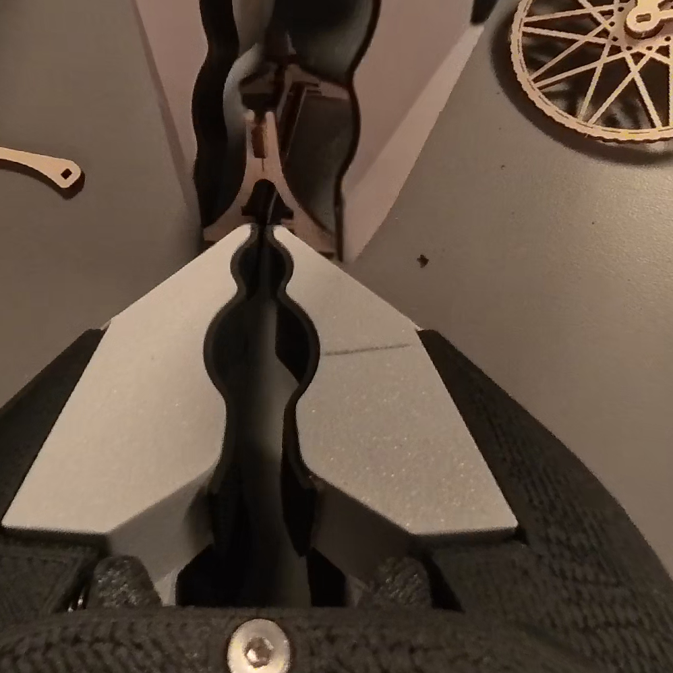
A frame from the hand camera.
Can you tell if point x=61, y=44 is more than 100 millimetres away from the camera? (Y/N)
Y
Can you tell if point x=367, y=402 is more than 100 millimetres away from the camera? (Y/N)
N
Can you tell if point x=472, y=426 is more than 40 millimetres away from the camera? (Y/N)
Y
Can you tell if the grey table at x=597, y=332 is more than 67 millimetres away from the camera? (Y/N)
Y
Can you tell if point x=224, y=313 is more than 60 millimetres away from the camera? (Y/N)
Y
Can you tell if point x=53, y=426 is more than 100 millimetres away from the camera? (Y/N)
N
